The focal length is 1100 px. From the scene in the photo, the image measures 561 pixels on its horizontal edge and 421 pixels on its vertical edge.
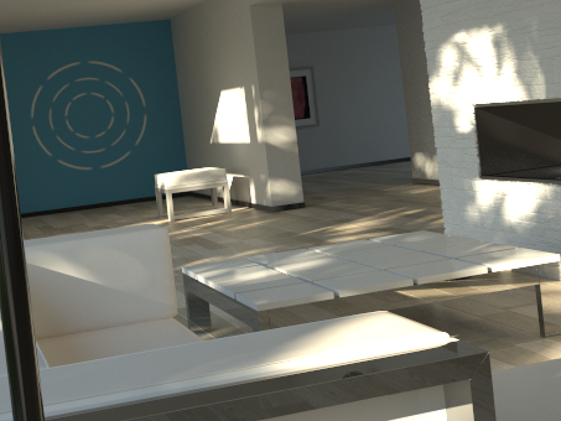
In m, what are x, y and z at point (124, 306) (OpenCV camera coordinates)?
(-0.48, 0.29, 3.41)

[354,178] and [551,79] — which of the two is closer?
[551,79]

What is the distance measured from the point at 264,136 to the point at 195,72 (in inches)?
102

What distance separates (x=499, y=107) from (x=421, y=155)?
558cm

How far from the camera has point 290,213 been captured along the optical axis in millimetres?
10055

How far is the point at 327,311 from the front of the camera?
13.0 feet

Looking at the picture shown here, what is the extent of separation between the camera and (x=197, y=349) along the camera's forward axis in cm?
162

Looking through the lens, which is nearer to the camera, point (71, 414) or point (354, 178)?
point (71, 414)

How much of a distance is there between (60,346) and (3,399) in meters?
1.79

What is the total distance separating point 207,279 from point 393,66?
1132cm

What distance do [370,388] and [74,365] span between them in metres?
0.45

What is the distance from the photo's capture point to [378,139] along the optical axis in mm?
15508

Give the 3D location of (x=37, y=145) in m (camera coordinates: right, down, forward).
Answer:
(-2.89, -0.78, 13.02)

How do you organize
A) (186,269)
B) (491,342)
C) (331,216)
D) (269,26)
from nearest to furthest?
(491,342), (186,269), (331,216), (269,26)

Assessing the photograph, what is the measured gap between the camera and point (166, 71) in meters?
13.4

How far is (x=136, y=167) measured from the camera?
44.0 feet

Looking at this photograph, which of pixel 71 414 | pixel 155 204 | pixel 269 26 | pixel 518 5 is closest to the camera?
pixel 71 414

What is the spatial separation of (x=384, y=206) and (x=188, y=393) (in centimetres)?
845

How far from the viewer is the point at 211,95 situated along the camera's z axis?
1199 cm

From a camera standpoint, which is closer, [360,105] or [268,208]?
[268,208]

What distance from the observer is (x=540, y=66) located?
17.2 ft

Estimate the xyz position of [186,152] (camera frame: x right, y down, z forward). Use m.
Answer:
(-1.16, -0.71, 13.53)

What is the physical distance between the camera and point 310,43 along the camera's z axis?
15.1 meters
